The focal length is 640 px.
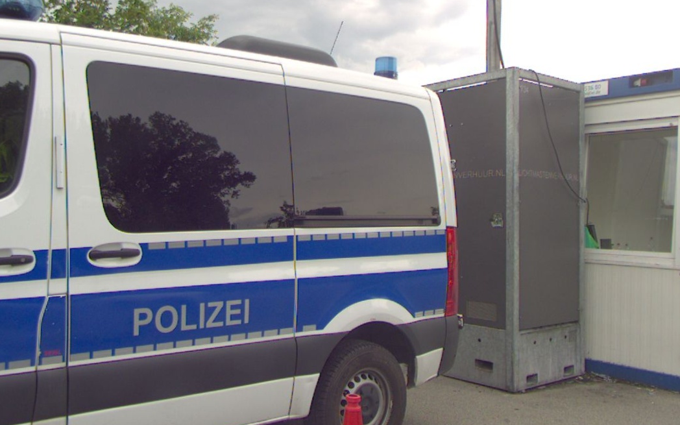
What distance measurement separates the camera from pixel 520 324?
19.5 ft

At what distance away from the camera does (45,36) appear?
8.81ft

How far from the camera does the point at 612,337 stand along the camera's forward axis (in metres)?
6.55

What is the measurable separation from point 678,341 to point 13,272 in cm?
572

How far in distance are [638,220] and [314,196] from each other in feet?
28.3

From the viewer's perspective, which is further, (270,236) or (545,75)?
(545,75)

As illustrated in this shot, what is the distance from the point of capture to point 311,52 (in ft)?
12.2

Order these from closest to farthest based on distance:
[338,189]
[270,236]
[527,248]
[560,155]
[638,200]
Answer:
[270,236], [338,189], [527,248], [560,155], [638,200]

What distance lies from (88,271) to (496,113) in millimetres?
4100

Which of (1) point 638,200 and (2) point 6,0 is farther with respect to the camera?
(1) point 638,200

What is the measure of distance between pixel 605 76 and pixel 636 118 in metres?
0.50

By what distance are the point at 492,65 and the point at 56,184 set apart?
14.4ft

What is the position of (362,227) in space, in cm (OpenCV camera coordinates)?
(12, 8, 377)

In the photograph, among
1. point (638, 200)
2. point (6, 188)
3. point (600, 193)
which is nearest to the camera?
point (6, 188)

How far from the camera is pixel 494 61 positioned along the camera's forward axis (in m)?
6.53

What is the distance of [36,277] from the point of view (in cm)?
258

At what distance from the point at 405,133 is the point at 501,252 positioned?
6.87ft

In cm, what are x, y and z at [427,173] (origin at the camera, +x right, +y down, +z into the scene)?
(55, -24, 431)

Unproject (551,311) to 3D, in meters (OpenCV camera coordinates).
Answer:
(1.93, 0.89, 6.35)

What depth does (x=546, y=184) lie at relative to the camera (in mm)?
6154

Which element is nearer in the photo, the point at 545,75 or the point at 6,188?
the point at 6,188

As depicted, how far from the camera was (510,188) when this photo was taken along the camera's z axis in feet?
19.1

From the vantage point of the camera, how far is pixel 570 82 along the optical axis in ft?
21.7
